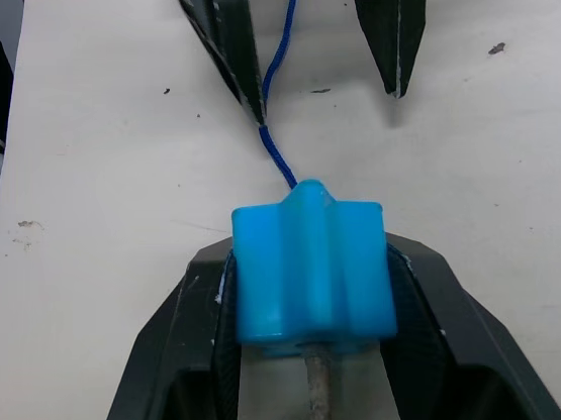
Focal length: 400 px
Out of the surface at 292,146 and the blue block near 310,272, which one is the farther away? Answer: the surface at 292,146
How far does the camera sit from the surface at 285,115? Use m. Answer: around 0.13 meters
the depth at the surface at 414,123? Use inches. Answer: around 5 inches
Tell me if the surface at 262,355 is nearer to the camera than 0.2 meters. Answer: yes
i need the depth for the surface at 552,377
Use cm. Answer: around 9 centimeters
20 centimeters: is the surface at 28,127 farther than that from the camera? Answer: no
